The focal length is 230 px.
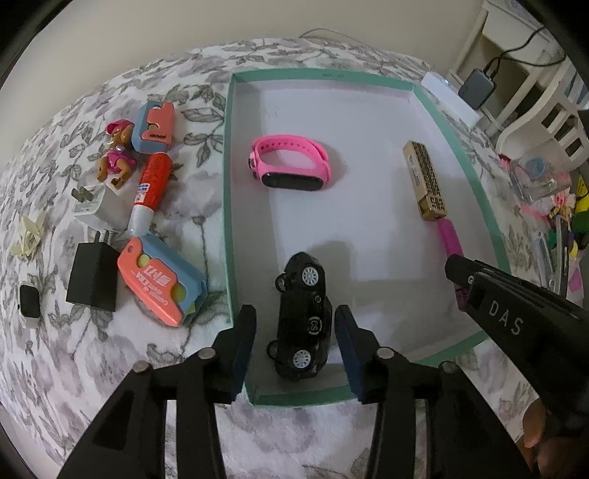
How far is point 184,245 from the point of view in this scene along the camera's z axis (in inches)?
6.12

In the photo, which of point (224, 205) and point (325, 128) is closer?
point (224, 205)

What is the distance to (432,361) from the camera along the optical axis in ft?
0.395

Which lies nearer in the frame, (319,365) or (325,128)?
(319,365)

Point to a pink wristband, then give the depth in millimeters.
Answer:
(290,168), 151 millimeters

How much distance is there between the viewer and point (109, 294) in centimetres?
13.0

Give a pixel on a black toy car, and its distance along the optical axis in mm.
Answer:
[302, 316], 114 mm

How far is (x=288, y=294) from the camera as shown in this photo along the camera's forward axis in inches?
4.84

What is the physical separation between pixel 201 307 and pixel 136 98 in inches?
12.46

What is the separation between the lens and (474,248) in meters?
0.166

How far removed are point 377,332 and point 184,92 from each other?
0.327 metres

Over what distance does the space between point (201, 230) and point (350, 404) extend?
16.7cm

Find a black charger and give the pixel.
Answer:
(94, 279)

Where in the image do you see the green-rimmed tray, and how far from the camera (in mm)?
[226,184], 143 mm

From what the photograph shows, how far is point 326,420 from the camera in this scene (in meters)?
0.124

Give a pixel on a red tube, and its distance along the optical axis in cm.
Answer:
(151,192), 14.9 cm

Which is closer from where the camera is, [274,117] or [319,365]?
[319,365]

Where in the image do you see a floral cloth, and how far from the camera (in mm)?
(198, 206), 165 mm

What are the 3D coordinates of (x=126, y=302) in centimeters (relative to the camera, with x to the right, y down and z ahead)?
(-13.2, 3.9, 13.9)

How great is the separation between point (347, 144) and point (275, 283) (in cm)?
14.1

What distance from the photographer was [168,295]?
0.124 m

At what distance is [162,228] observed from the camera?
0.159 m

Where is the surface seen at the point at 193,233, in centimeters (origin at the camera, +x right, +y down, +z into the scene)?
(-7.6, -1.5, 15.8)
